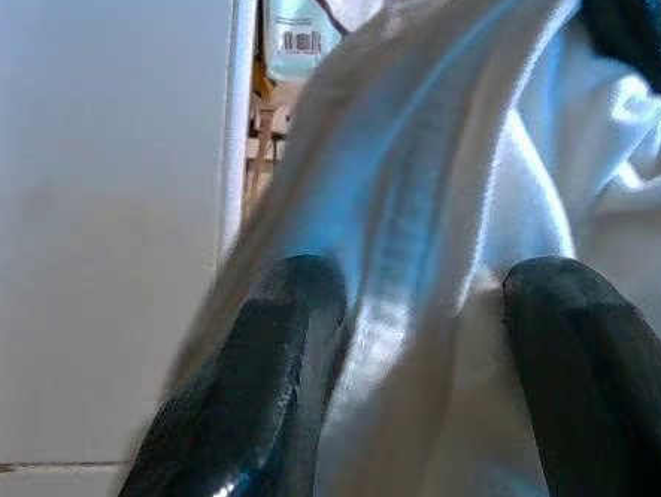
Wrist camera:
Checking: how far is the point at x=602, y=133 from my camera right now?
It's about 0.111m away.
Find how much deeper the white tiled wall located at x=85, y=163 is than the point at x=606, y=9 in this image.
0.221m farther.
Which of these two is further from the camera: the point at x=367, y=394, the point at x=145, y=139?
That would be the point at x=145, y=139.
